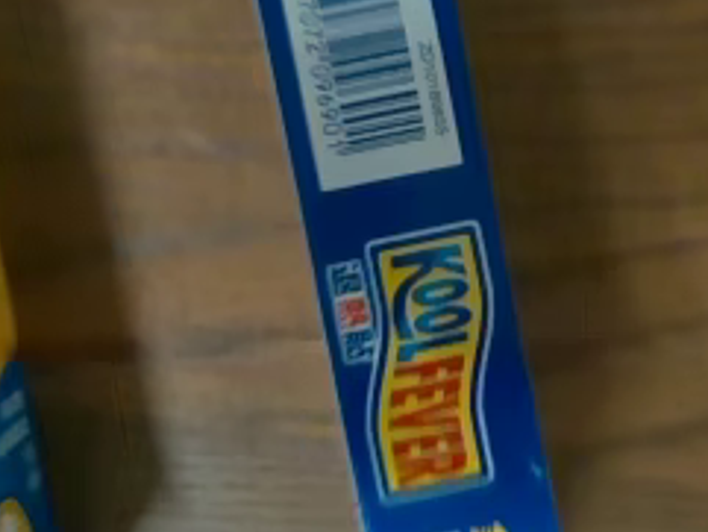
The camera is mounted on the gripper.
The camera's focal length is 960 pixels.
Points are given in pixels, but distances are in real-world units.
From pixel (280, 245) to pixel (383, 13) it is 0.108 meters.
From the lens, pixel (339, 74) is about 0.121 meters away.
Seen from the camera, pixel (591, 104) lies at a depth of 0.225 meters.
